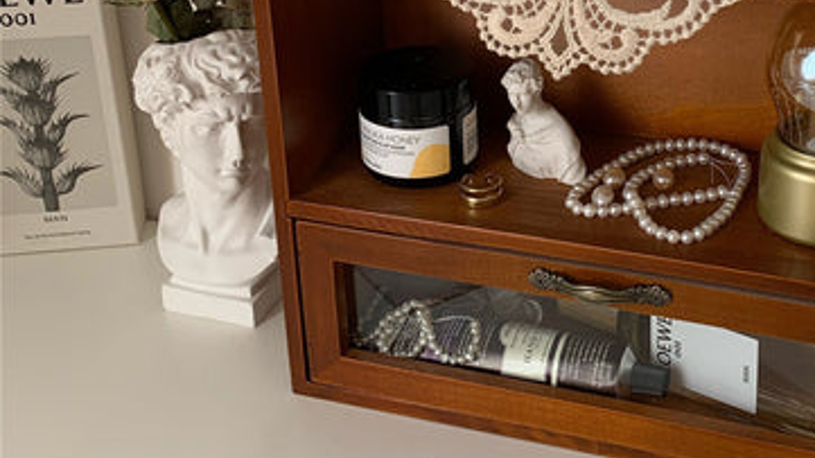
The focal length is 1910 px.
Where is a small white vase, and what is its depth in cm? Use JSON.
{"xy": [213, 177], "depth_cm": 99.0}
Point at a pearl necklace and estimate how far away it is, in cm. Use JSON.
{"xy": [664, 179], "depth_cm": 92.4}
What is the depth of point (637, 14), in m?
0.823
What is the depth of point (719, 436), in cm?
89.5
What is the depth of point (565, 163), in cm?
93.0
